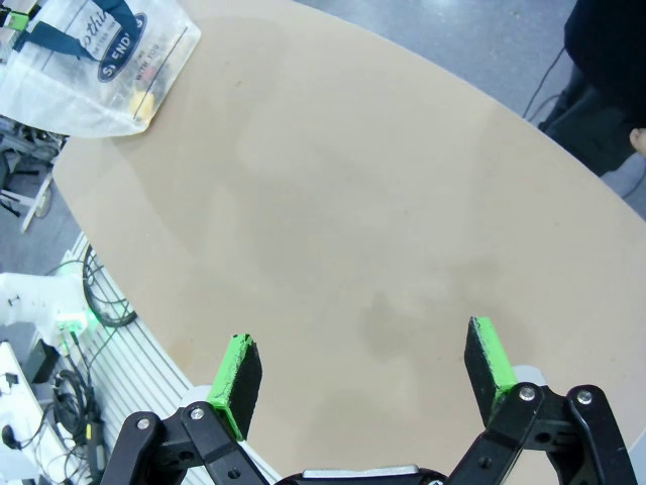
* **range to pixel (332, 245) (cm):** 37.4
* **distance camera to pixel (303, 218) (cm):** 39.0
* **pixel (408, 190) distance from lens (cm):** 35.7
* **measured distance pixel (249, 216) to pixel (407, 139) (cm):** 19.3
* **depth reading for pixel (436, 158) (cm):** 35.2
